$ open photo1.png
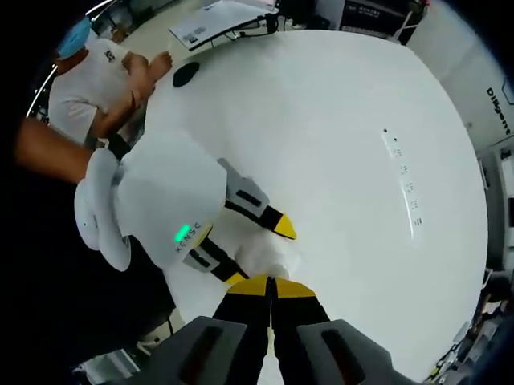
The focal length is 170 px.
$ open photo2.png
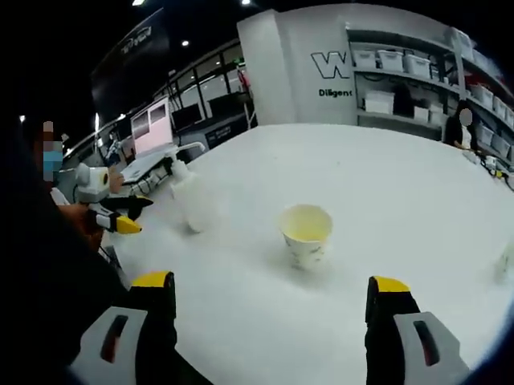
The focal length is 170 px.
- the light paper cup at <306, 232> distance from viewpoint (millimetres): 244
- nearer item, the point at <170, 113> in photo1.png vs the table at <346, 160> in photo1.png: table at <346, 160> in photo1.png
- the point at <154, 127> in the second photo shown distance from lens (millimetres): 626
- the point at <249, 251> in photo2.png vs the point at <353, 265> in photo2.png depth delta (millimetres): 71
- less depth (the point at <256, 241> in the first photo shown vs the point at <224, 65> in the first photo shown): point at <256, 241> in the first photo shown
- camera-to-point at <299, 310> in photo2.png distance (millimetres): 192
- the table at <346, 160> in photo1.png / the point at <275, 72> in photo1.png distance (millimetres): 288
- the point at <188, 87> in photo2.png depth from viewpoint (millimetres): 3445
